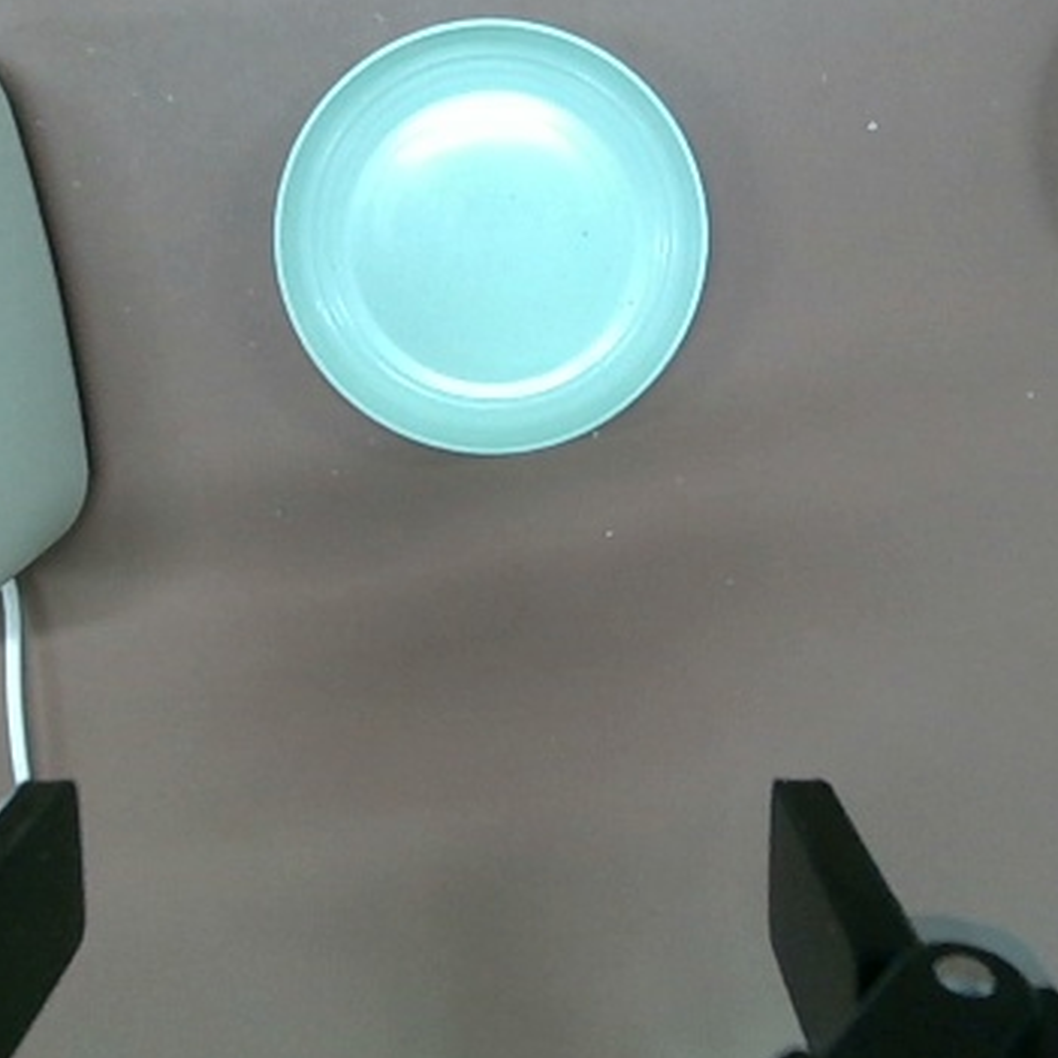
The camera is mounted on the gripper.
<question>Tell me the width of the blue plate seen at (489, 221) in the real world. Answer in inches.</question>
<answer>7.9 in</answer>
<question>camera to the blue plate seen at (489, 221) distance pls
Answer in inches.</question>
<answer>21.8 in</answer>
